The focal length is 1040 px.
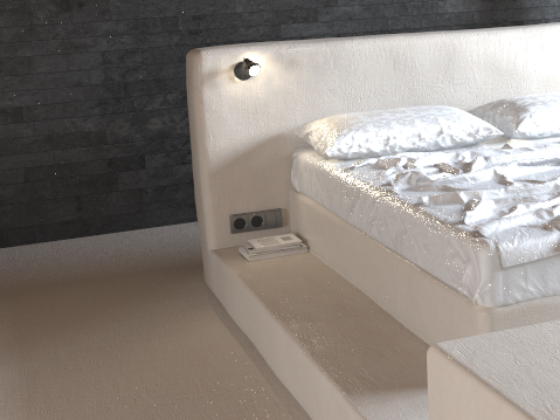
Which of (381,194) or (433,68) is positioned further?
(433,68)

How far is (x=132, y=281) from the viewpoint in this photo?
5129mm

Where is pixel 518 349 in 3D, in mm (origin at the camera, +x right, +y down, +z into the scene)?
(529, 309, 2291)

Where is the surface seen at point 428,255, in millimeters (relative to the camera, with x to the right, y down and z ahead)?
(483, 148, 3364)

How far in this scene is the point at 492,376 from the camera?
216cm

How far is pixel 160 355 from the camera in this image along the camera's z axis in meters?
4.11

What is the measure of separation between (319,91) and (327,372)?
6.13ft

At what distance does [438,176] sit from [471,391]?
5.63 feet

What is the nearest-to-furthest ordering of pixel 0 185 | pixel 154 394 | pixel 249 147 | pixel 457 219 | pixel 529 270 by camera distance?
1. pixel 529 270
2. pixel 457 219
3. pixel 154 394
4. pixel 249 147
5. pixel 0 185

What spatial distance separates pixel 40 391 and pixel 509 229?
1.81 m

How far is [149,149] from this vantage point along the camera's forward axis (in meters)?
6.10

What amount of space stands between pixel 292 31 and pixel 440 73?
151cm

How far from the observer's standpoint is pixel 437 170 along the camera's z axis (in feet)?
13.3

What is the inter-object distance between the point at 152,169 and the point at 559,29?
2.47 metres

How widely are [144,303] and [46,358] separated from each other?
2.24 ft

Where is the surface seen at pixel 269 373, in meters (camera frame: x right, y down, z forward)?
(-0.03, 0.59, 3.83)

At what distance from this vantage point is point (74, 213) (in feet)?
19.8

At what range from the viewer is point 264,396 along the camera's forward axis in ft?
11.9

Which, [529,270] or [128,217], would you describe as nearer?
[529,270]

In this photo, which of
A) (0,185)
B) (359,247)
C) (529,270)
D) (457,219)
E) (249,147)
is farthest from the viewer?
(0,185)

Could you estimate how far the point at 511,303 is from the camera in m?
3.03

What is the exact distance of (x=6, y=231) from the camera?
5.95 metres

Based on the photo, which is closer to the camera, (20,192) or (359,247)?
(359,247)
